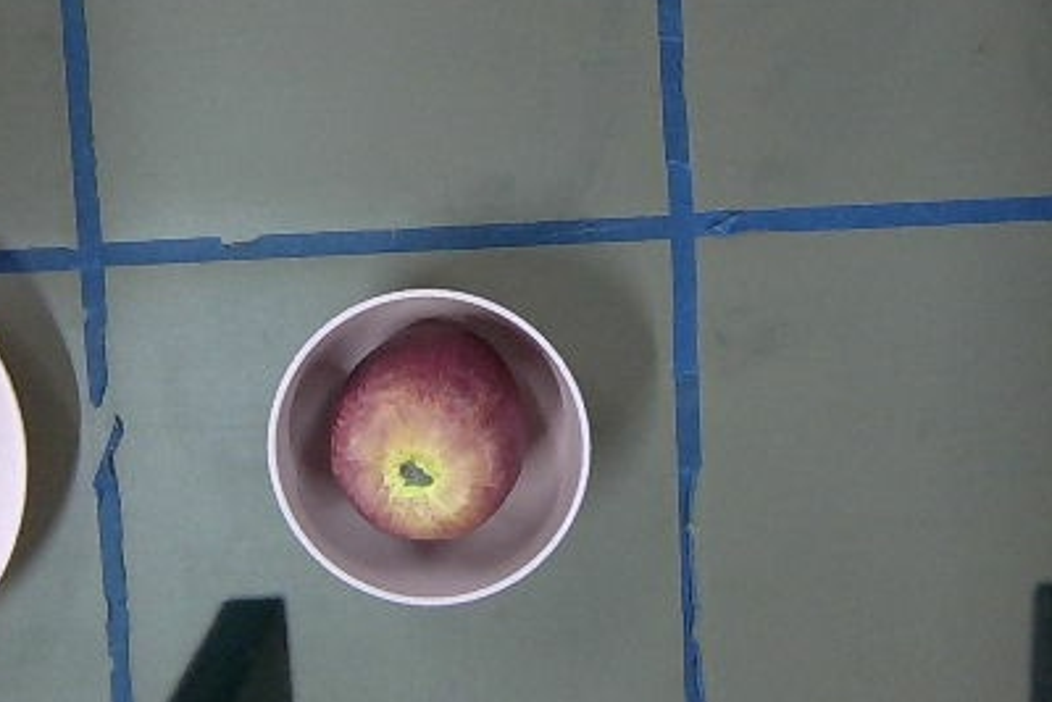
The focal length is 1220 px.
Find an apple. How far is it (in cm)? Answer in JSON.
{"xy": [432, 424], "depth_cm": 43.7}
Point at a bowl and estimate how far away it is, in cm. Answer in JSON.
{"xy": [414, 571], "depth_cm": 47.1}
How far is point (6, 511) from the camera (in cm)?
48.9
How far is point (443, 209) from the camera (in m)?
0.50
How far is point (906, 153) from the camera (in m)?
0.49
